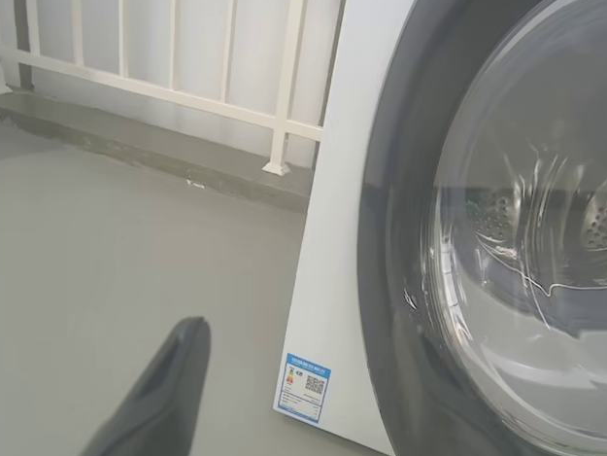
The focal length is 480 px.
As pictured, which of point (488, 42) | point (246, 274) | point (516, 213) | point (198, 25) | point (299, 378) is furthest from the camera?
point (198, 25)

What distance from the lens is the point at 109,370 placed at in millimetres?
760

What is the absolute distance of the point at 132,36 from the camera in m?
1.589

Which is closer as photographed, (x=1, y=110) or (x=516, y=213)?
(x=516, y=213)

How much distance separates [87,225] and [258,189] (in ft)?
1.699

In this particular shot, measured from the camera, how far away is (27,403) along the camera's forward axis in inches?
26.55

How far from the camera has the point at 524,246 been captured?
539 mm

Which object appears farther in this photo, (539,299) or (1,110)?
(1,110)

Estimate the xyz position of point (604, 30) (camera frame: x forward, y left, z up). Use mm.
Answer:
(427, -264, 173)

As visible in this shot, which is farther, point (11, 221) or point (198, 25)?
point (198, 25)

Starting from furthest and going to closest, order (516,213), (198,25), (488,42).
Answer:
(198,25) → (516,213) → (488,42)

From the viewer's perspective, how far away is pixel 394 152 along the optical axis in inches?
19.03

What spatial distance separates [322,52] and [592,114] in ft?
3.529

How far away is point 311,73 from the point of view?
4.839 ft

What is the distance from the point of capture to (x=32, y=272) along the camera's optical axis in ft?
3.216

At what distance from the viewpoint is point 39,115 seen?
1.750 meters

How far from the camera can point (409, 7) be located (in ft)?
1.552

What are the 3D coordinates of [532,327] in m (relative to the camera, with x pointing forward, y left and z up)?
(0.553, -0.271, -0.118)

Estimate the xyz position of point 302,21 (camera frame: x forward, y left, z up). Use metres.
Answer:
(1.408, 0.005, 0.577)

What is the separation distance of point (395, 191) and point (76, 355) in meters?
0.607

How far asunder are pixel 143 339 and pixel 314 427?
0.350 metres

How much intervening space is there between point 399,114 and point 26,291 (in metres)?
0.806

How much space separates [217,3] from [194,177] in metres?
0.520
